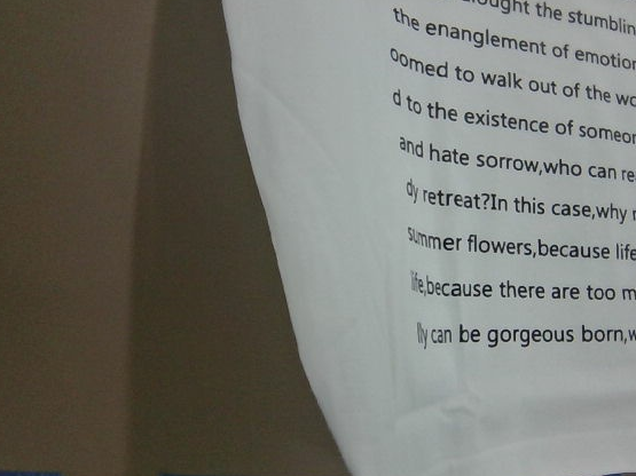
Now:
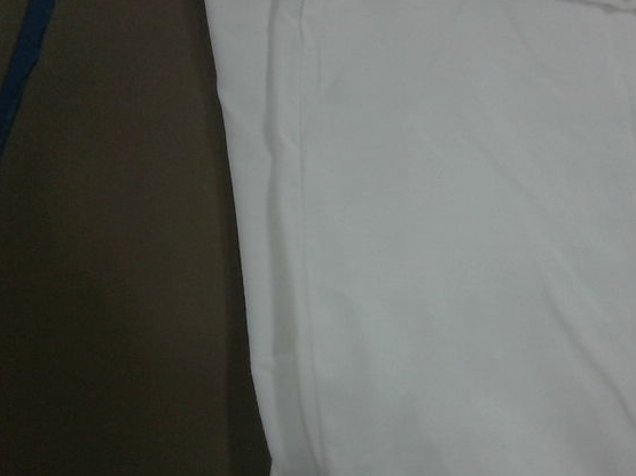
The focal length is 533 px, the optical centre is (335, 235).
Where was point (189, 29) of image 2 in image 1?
out of view
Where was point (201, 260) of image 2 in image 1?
out of view
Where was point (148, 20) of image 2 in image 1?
out of view
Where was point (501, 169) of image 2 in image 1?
out of view
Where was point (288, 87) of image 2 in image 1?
out of view
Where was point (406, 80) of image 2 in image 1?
out of view
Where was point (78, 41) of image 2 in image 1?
out of view
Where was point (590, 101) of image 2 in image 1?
out of view
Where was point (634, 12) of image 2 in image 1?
out of view
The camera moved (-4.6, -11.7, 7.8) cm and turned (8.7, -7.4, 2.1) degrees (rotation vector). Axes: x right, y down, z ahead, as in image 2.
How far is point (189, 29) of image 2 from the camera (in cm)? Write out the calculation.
Match in image 1: out of view, so can't triangulate
Depth ≈ 21.5 cm
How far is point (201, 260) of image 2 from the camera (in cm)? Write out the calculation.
Match in image 1: out of view, so can't triangulate
Depth ≈ 19.2 cm
